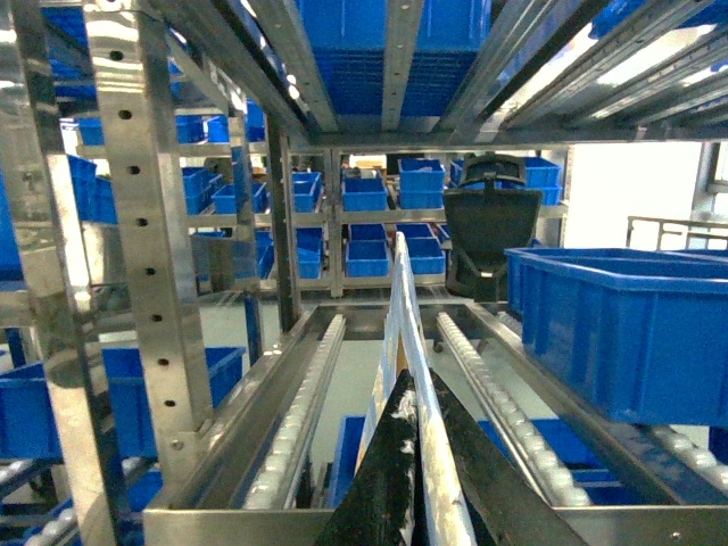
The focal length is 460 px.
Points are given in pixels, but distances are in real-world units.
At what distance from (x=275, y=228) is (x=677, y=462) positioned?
0.858 meters

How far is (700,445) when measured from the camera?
0.521 metres

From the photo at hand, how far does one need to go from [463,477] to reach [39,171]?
1.585 feet

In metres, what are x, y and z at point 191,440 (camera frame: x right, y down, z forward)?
(-0.206, 0.177, 0.512)

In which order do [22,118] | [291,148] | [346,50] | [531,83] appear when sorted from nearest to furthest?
[22,118], [346,50], [531,83], [291,148]

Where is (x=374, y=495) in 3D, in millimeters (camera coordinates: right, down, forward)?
(0, 29, 63)

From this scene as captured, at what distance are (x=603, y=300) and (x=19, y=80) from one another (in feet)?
2.061

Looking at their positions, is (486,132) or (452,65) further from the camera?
(486,132)

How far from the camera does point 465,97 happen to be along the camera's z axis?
85.7 centimetres

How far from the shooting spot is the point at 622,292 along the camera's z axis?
51.4 centimetres

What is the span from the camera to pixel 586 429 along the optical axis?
567 millimetres

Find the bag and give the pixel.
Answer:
(400, 308)

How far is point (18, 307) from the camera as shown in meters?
0.442

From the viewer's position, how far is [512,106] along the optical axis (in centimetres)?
101.7

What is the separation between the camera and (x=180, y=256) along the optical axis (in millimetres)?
471

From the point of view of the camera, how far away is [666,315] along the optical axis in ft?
1.672

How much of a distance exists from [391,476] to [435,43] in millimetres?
761

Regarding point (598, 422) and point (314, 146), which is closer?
point (598, 422)
